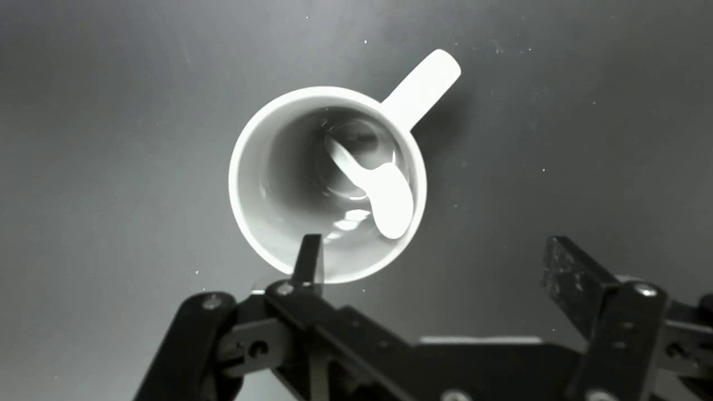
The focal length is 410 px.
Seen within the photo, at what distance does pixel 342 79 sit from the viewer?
28.9cm

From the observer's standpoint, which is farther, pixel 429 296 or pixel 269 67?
pixel 429 296

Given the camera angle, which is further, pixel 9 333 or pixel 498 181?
pixel 9 333

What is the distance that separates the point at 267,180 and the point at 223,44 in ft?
0.467

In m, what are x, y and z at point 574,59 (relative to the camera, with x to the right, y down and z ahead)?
(0.143, -0.095, 0.272)

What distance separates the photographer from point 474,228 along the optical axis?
0.302 metres

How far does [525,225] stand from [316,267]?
0.703ft

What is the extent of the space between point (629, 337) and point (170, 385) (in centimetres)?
9.6

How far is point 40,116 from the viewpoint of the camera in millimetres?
318

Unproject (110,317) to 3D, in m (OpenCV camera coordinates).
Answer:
(-0.213, 0.098, 0.350)

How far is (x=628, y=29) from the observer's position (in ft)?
0.872

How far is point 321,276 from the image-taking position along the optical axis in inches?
5.68

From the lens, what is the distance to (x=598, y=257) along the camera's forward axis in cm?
29.8

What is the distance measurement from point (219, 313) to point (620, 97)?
0.289 meters

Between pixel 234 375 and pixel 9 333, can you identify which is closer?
pixel 234 375

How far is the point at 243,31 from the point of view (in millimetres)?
289

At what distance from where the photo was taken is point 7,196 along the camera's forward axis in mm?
336

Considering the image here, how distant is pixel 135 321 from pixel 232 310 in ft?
0.978

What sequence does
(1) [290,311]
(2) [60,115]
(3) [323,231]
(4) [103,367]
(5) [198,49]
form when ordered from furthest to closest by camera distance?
(4) [103,367]
(2) [60,115]
(5) [198,49]
(3) [323,231]
(1) [290,311]

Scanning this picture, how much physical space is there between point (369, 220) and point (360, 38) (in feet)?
0.414

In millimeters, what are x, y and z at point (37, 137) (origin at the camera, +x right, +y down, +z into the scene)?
(-252, -51, 321)

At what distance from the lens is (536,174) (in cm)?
29.0

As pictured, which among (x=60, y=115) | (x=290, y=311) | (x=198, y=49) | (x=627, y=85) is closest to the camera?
(x=290, y=311)
